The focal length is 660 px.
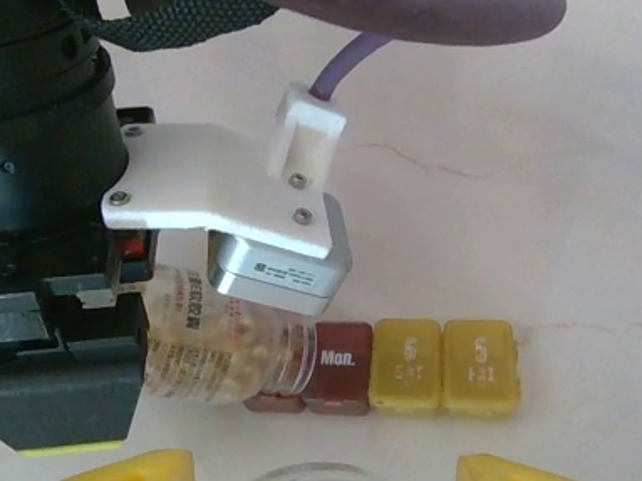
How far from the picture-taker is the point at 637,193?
0.342 m

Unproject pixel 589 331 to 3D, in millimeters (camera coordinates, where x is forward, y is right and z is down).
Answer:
(294, 120, 41)

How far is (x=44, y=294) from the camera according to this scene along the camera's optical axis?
0.551ft

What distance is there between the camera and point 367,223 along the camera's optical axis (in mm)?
361

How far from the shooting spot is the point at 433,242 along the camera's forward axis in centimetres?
34.3

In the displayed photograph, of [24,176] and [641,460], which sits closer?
[24,176]

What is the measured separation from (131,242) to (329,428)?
0.138m

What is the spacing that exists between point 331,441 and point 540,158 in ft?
0.655

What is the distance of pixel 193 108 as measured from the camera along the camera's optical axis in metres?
0.459

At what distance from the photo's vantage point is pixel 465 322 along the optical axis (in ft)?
0.910

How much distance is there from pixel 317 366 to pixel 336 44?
282mm

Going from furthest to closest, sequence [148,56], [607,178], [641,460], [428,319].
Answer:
[148,56] > [607,178] > [428,319] > [641,460]

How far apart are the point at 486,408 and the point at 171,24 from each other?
0.183 m

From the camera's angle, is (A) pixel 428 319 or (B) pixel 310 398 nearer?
(B) pixel 310 398

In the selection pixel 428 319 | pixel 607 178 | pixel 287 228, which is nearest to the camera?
pixel 287 228

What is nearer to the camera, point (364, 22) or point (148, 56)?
point (364, 22)

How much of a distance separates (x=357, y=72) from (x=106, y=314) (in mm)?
315

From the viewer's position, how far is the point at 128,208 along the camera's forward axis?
0.598ft

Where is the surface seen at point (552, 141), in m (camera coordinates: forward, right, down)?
(0.377, 0.132, -0.056)

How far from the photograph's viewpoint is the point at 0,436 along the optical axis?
0.648 feet

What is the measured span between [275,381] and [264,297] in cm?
6.7

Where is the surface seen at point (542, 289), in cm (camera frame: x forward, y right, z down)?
(31.3, 10.5, 2.3)

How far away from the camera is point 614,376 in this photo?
278 millimetres
